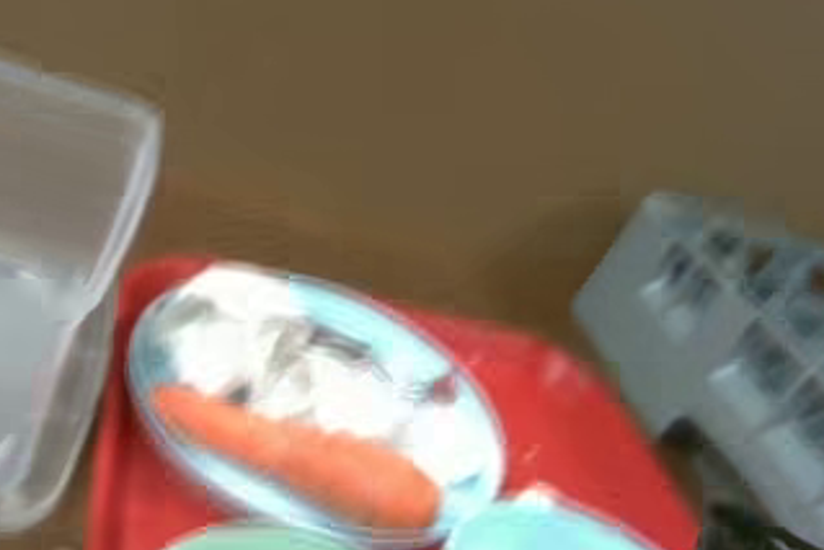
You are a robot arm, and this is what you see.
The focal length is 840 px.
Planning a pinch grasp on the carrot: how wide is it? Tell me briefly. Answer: Around 0.028 m, I'd say.
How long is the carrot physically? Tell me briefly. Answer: Roughly 0.128 m at its longest.
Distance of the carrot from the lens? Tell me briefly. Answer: The carrot sits about 0.351 m away.
